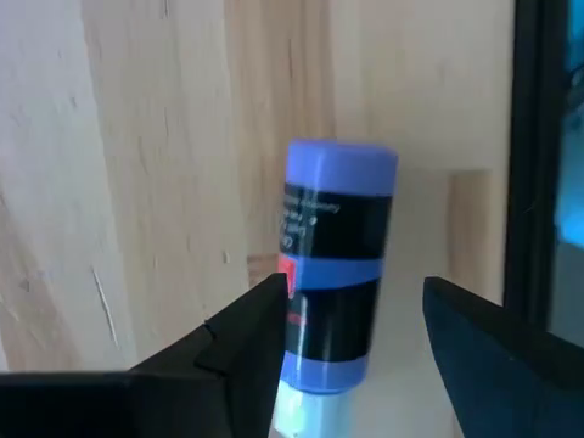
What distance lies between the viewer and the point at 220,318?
0.260ft

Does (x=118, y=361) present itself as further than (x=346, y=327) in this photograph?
Yes

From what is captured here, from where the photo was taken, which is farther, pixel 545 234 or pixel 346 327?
pixel 545 234

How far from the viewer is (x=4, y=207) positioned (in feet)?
0.46

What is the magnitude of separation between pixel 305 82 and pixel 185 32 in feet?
0.14

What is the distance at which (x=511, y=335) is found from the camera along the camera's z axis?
0.222ft

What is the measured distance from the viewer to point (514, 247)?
0.476 ft

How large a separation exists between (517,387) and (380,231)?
0.06 m

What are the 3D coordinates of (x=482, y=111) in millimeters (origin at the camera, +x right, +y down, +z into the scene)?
(68, -39, 136)

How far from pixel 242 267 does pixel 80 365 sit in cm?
7.2

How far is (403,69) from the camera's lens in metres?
0.13

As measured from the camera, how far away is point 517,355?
0.06 meters

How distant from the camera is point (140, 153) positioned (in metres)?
0.14

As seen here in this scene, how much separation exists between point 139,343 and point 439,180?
127mm

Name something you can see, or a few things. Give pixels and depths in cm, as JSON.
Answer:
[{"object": "purple bottle", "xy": [332, 268], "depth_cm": 11.2}, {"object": "wooden desk", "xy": [111, 158], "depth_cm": 13.7}]

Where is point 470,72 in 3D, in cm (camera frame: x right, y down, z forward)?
(6.2, -5.1, 13.3)

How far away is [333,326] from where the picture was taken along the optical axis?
0.12 m
